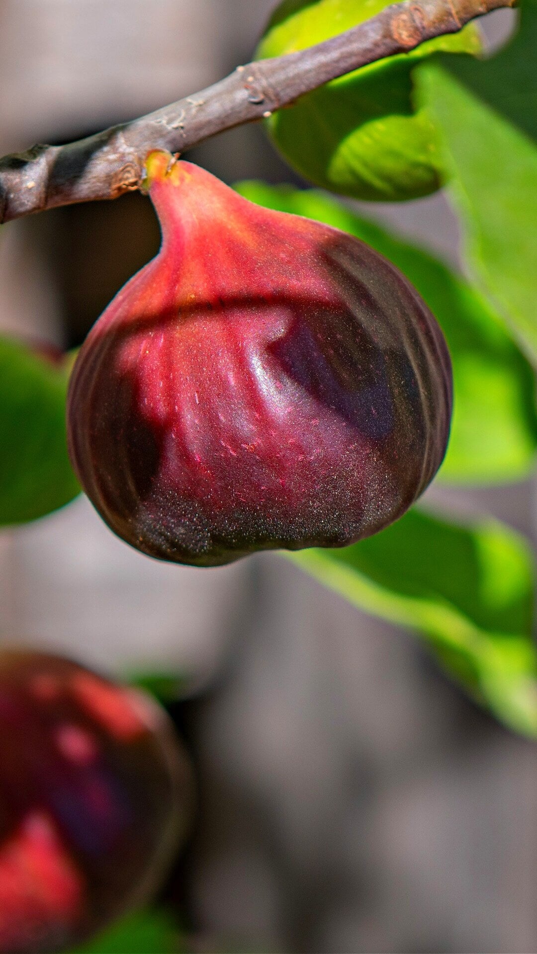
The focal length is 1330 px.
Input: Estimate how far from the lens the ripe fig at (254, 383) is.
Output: Approximately 16.9 centimetres.
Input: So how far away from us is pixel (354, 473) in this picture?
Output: Approximately 17.4 centimetres.
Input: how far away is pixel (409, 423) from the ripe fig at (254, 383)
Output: Approximately 2.1 centimetres.
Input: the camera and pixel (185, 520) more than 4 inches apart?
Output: Yep.
